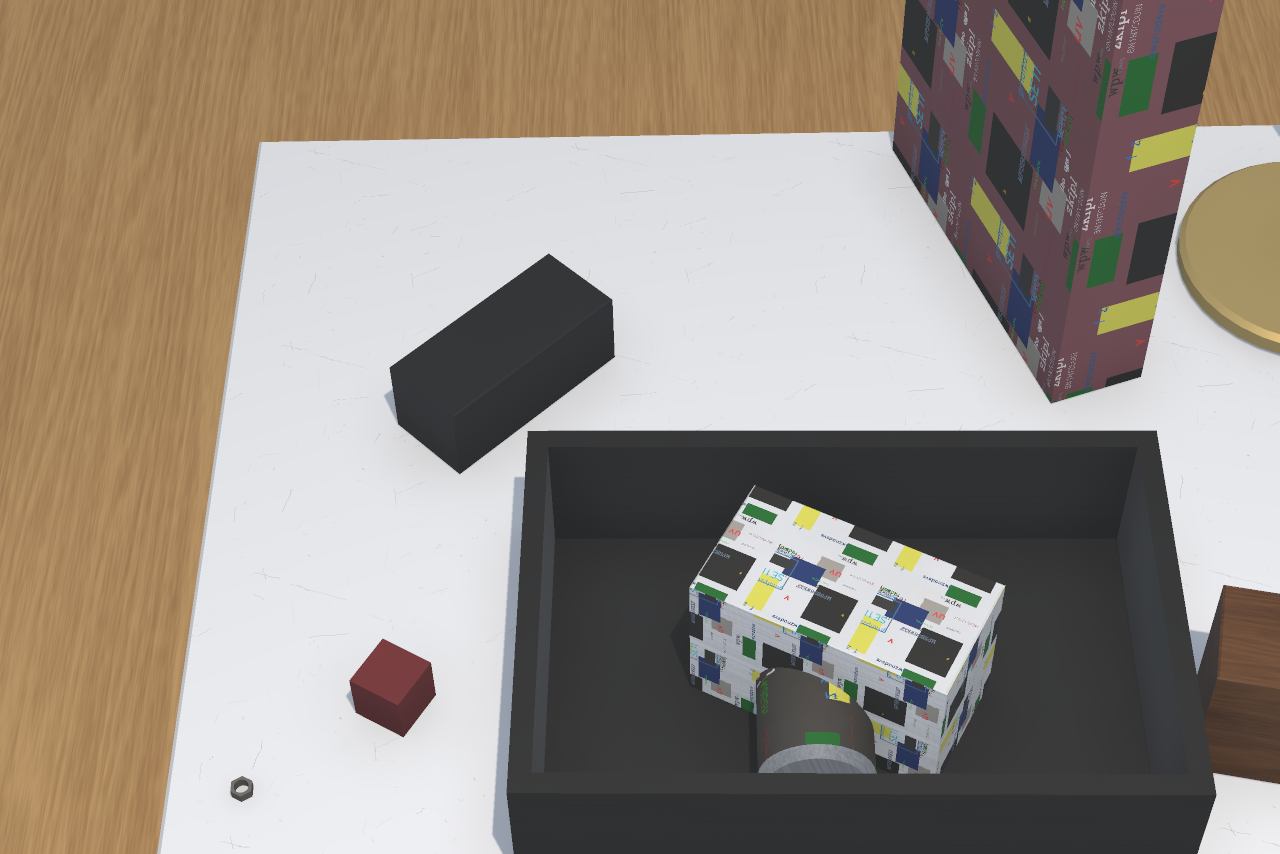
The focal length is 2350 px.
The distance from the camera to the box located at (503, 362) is 1191 millimeters.
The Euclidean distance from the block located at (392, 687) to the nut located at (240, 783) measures 83 millimeters.
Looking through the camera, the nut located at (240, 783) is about 1087 millimeters away.
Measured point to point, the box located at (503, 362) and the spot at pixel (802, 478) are 169 millimeters apart.
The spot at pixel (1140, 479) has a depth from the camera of 1105 millimeters.
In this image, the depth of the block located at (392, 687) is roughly 1089 millimeters.
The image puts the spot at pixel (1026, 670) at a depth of 1118 millimeters.
